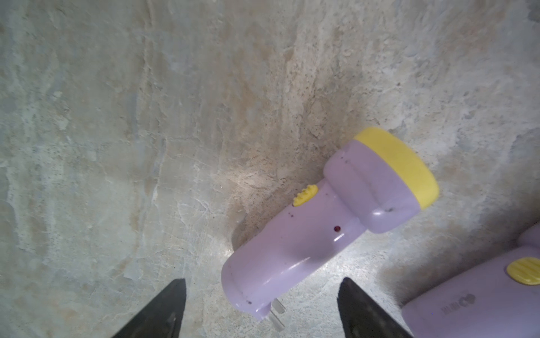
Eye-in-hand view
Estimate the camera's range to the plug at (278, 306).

15.0 centimetres.

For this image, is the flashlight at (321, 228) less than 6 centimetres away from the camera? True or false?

False.

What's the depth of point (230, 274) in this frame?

11.1 centimetres.

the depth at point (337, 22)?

10.2 centimetres.

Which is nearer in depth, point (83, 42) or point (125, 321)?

Point (83, 42).

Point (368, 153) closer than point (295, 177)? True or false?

True.

